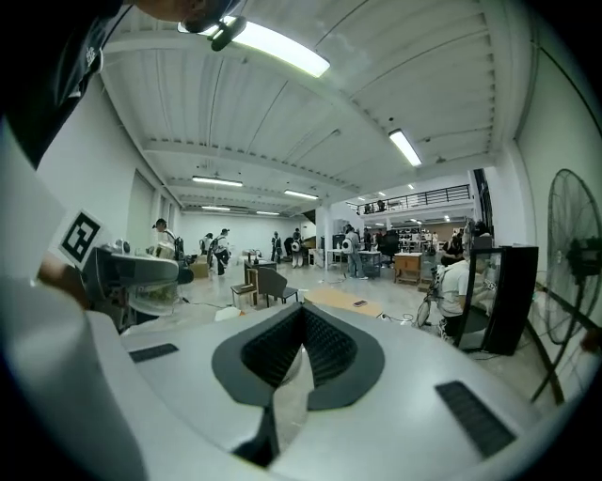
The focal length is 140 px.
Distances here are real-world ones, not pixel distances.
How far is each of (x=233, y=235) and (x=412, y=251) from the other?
6366mm

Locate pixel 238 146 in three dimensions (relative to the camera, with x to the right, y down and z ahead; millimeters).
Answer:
(-1233, -1647, 2293)

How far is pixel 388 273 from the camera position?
12.642 feet

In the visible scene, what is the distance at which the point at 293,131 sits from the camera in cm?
202.4

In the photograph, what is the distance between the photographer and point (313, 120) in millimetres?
1791

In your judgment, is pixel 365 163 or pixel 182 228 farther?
pixel 182 228

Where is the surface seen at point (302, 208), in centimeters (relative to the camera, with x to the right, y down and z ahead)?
(-6.7, -94.4, 515.7)

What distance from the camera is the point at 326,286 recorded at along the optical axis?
3.450 metres

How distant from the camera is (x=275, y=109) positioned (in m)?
1.551

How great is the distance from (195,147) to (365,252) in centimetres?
479.9

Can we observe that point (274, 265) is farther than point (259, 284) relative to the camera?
Yes

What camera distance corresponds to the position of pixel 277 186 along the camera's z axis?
14.342ft

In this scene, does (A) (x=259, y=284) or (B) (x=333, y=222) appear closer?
(A) (x=259, y=284)

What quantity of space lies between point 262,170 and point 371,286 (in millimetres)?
3959

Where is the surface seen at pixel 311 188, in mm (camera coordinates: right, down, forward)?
(249, -1502, 4576)

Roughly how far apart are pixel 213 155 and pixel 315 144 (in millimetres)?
1911

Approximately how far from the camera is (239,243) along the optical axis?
490.2 cm

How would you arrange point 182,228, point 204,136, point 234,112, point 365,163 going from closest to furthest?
point 234,112 < point 204,136 < point 365,163 < point 182,228

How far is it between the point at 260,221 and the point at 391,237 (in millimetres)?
4533

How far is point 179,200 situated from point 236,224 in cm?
241.7

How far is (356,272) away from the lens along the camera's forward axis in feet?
13.814

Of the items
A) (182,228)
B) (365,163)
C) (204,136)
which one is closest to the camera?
(204,136)

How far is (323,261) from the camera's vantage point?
530.3 centimetres
